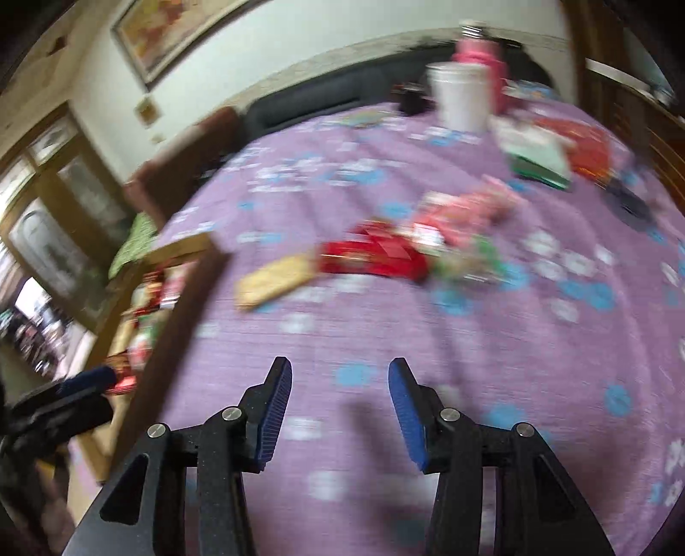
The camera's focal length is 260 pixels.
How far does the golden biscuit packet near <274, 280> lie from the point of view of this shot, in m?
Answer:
0.223 m
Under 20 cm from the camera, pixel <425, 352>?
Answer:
yes
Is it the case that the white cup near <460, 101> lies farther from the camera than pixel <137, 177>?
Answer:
no
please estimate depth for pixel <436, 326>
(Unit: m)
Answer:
0.153 m
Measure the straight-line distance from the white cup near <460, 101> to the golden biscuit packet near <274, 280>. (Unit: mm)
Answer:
340 mm
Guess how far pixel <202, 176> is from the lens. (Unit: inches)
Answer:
47.5 in
